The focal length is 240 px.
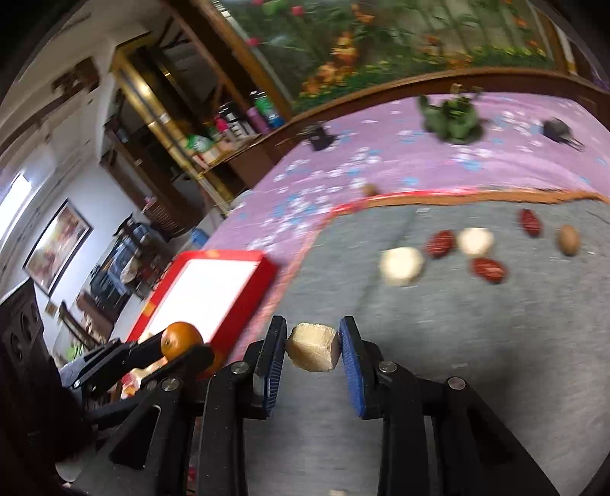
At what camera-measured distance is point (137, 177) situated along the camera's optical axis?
11.636ft

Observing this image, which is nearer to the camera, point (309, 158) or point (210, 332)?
point (210, 332)

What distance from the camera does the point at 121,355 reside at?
4.80 inches

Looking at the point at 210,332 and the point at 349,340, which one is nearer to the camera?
the point at 349,340

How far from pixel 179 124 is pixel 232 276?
2.17m

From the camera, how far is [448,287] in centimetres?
16.0

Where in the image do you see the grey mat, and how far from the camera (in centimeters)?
(495, 324), 12.1 centimeters

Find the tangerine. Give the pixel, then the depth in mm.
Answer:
(181, 339), 130 mm

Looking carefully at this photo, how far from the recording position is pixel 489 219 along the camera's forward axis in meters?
0.17

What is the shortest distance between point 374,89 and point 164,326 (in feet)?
4.42

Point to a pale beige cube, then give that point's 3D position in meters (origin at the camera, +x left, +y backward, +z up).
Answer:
(313, 346), at (-0.001, -0.105, -0.039)

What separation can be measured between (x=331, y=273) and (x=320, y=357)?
135mm

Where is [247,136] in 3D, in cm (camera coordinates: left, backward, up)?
(50.8, -163.6, 100.5)

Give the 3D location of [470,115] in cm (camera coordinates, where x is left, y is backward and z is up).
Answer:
(-24.1, -24.2, 22.3)

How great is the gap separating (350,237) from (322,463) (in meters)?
0.21

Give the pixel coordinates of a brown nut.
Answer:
(569, 239)

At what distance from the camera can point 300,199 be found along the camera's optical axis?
0.39m

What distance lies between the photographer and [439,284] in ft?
0.54

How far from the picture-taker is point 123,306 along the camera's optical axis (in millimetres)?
3327

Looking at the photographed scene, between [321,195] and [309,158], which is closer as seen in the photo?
[321,195]

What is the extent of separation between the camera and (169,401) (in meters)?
0.06
